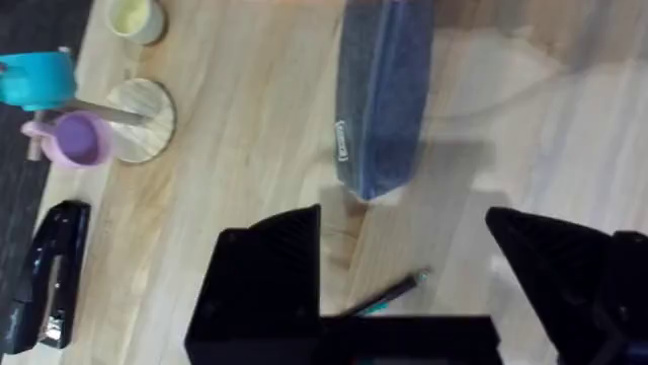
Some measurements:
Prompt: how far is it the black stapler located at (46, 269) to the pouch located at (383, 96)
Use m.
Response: It comes to 0.43 m.

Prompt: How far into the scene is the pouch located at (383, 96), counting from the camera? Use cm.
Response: The depth is 30 cm.

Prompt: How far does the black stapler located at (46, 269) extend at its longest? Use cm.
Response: Approximately 17 cm.

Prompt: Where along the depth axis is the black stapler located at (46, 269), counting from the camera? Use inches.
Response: About 17 in from the camera.

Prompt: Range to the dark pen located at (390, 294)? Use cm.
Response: Approximately 38 cm.

